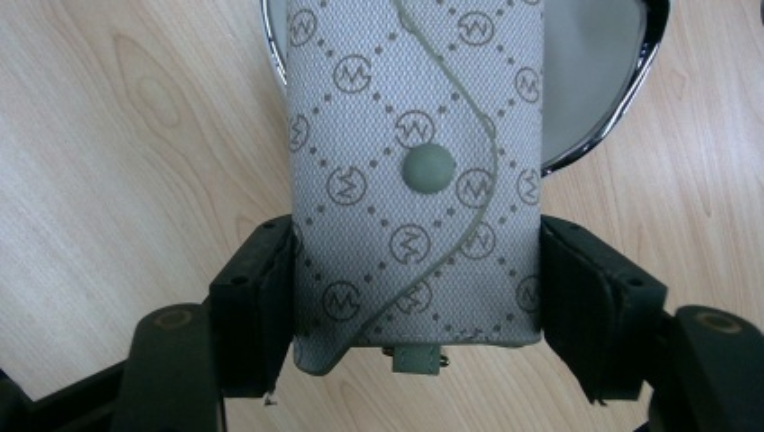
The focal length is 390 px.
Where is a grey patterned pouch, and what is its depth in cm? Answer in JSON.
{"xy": [417, 180], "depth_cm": 7.2}
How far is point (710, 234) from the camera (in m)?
0.283
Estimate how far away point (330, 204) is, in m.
0.074
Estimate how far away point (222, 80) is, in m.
0.187
